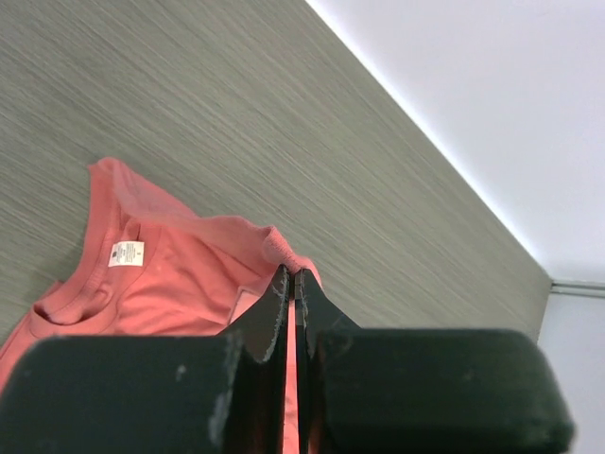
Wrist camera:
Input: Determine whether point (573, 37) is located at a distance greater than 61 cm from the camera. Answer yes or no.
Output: no
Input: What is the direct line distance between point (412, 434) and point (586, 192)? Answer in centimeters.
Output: 75.7
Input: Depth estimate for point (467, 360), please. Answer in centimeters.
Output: 3.3
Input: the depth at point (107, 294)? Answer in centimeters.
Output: 34.9
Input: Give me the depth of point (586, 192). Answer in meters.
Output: 0.618
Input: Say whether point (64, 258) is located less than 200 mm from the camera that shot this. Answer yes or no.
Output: no
